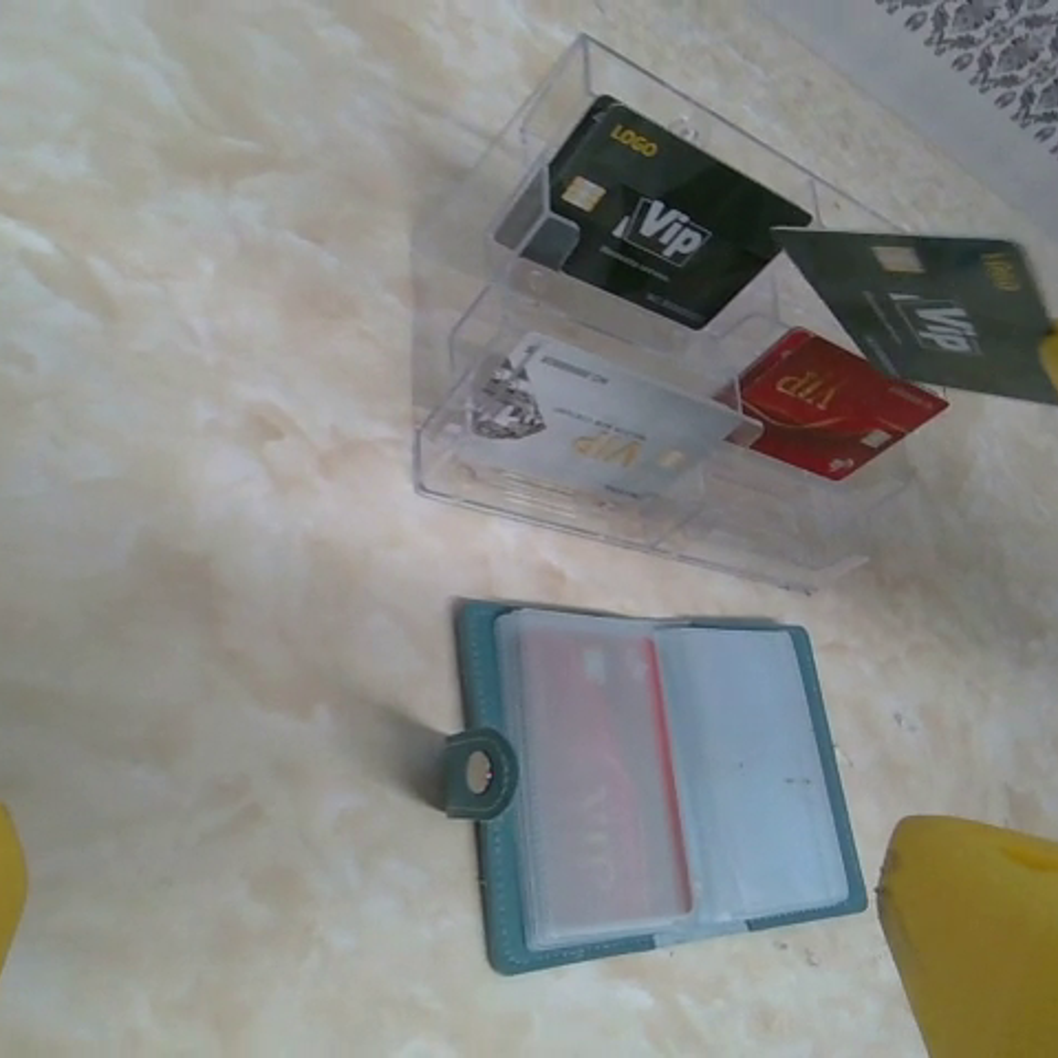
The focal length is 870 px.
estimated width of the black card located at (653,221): 5.1 cm.
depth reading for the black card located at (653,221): 26.6 cm.
